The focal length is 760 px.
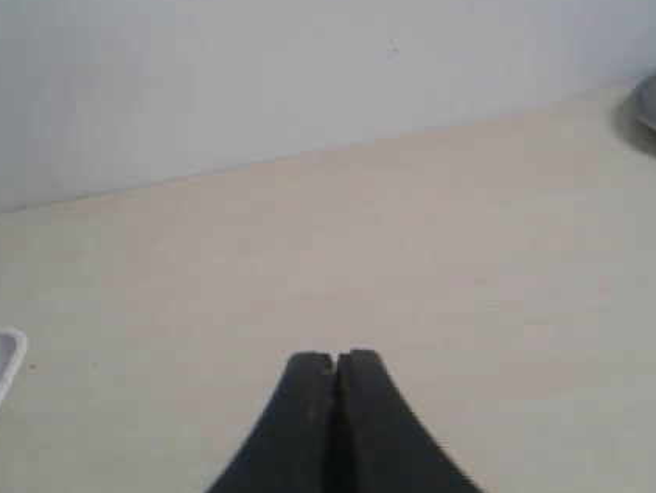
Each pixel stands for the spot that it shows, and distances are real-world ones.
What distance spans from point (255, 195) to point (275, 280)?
13.6 centimetres

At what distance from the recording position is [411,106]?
0.686 meters

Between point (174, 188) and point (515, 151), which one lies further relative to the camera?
point (174, 188)

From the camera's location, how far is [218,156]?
0.701m

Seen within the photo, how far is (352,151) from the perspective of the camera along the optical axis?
68.6cm

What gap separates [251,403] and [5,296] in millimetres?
243

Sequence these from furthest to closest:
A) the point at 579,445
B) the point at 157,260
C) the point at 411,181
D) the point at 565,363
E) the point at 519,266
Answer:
the point at 411,181, the point at 157,260, the point at 519,266, the point at 565,363, the point at 579,445

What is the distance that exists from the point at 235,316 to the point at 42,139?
301 mm

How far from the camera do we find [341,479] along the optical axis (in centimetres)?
10.4

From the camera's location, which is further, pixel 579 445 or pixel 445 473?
pixel 579 445

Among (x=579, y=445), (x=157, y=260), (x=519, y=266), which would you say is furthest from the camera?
(x=157, y=260)

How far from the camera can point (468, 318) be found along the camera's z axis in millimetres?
459

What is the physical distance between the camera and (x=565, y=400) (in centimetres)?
39.0

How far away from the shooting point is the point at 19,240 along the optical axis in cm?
64.4

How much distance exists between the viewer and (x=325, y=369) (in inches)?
4.33

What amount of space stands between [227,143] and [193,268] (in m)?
0.175

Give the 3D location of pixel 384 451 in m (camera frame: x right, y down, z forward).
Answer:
(0.006, 0.023, 0.088)

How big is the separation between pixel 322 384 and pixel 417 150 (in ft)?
1.889

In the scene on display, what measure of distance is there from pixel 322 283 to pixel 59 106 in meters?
0.311

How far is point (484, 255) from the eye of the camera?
0.510 m

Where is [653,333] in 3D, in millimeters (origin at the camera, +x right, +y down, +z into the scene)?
(175, 46, 420)

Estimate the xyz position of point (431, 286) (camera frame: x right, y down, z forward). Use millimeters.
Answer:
(66, 25, 490)

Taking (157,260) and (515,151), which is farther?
(515,151)
